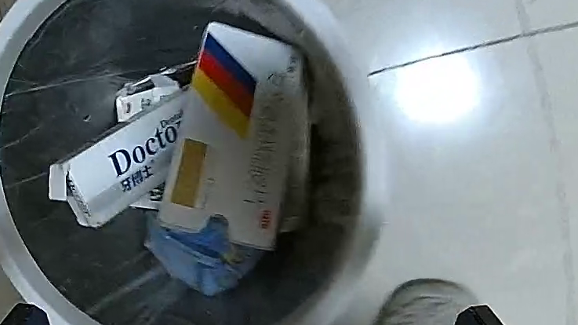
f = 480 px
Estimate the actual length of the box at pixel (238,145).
Approx. 4.5 in.
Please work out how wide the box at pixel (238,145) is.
Approx. 2.9 in.
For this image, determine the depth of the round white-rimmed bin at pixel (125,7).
Approx. 10.8 in.
